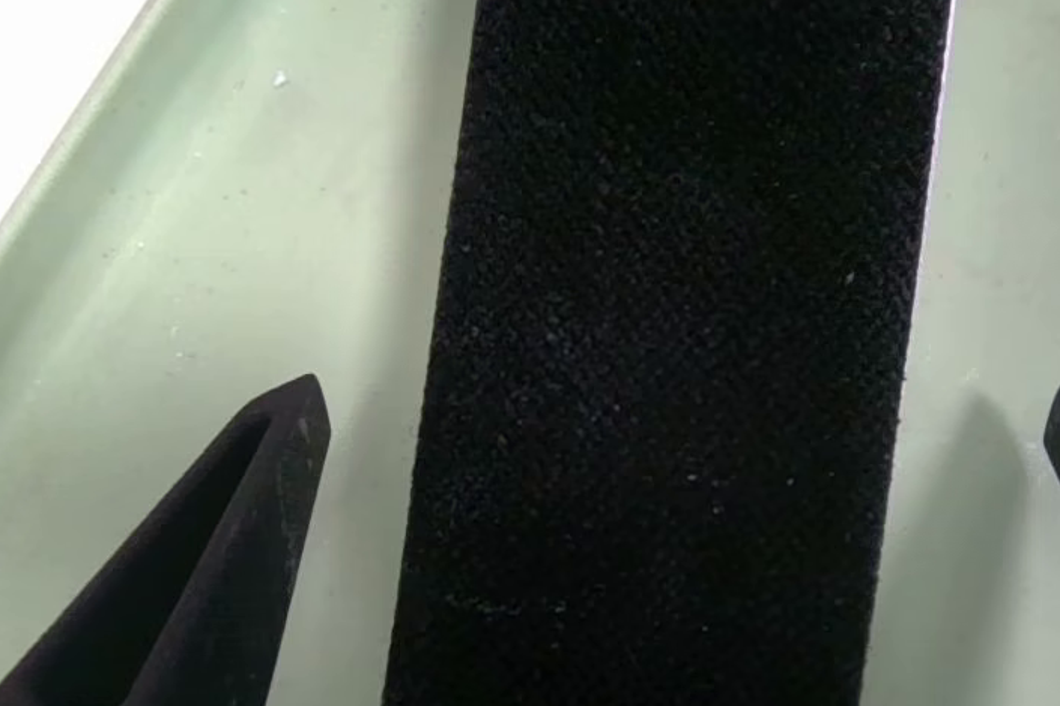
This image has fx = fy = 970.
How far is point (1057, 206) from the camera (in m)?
0.140
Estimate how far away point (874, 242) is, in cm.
11.1
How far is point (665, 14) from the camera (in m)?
0.113
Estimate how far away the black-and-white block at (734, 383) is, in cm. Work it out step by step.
Actual size ≈ 5.5 cm
Edge pixels: (432, 343), (898, 405)
Apparent size = √((898 − 432)² + (405 − 343)²) = 470 px
Depth = focal length × actual size / apparent size = 970 × 5.5 / 470 = 11.4 cm
